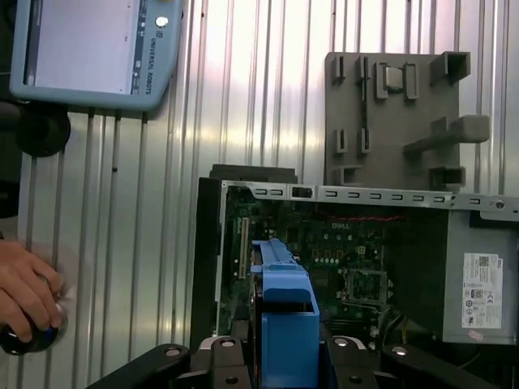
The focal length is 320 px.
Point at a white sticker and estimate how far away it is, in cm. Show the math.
Pixel: (479, 284)
Edges: (481, 328), (483, 254)
Span in the image = sqrt((483 - 481)^2 + (328 - 254)^2) = 74 px
Physical span ≈ 7.8 cm
Distance from the camera = focal length * physical span / span in the image = 320 * 7.8 / 74 = 33.7 cm
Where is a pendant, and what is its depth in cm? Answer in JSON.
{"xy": [88, 48], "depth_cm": 45.4}
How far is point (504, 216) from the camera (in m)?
0.323
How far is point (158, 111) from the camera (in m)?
0.486
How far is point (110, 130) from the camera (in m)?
0.483
